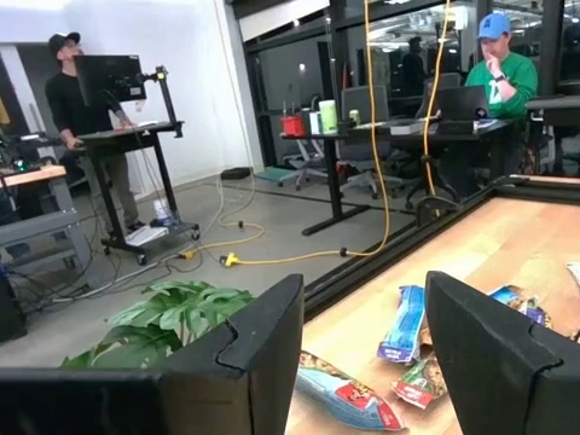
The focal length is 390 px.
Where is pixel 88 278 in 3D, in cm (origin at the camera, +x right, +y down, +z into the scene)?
(-149.3, 45.7, 306.4)

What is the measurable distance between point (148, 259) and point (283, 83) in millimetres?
2928

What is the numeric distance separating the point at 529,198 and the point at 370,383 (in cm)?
56.9

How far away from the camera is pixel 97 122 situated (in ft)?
10.161

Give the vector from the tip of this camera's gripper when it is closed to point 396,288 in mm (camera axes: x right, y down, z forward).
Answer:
(112, 68, 368)

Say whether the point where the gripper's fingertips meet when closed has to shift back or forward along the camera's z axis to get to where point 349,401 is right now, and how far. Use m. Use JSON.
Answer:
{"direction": "forward", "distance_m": 0.171}

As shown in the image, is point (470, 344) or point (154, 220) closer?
point (470, 344)

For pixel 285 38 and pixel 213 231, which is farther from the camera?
pixel 285 38

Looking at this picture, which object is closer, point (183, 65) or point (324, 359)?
point (324, 359)

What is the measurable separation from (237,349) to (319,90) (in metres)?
4.871

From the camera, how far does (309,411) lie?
31.2 cm

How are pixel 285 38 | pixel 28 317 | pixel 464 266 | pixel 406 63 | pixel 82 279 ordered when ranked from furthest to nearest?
pixel 285 38, pixel 406 63, pixel 82 279, pixel 28 317, pixel 464 266

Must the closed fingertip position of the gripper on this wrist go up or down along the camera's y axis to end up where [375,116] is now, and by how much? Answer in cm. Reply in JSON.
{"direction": "up", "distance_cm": 68.7}

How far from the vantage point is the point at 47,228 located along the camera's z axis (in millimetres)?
2738

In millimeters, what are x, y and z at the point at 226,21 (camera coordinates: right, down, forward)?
(-807, -2540, 5161)

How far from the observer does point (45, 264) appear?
2.906 m

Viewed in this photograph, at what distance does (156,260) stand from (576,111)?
9.770 feet

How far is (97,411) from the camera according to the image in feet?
0.122

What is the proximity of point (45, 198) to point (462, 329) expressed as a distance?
130.73 inches

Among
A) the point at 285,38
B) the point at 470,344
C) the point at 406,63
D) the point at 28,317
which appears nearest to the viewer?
the point at 470,344

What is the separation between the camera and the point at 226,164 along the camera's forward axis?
17.754 ft

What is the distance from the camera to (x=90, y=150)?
9.794 ft

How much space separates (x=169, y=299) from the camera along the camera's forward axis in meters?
0.319

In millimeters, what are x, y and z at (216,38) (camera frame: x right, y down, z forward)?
(-926, -2309, 5147)

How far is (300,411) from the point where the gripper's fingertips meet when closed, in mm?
248

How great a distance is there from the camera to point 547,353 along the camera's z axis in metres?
0.058

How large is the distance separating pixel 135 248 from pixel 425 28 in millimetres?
3090
